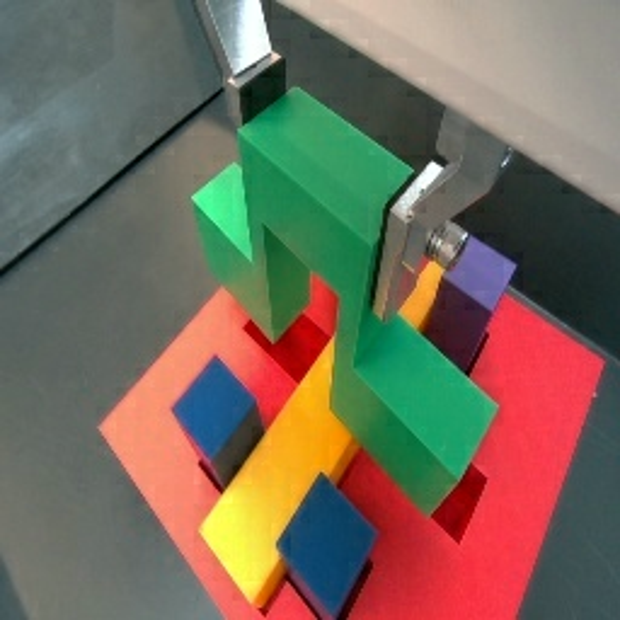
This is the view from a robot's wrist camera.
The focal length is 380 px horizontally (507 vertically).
> What is the distance between the camera and point (550, 224)? [cm]
About 28.0 centimetres
> Would you say point (596, 270) lies more than 40 centimetres from where the camera is? Answer yes or no.
No
> Relative to the camera, is point (434, 238) farther off than point (158, 429)? Answer yes or no.
No
> Along the viewing direction, how far away is point (395, 422)? [cm]
About 15.4 centimetres
> Given point (122, 429) and point (524, 284), return the one closer to the camera.
Point (122, 429)
> Can you measure point (158, 429) to point (524, 284)? [cm]
About 30.3 centimetres
> How far would I have to move to get from point (434, 238) to point (596, 270) in a straight line? [cm]
About 24.0 centimetres
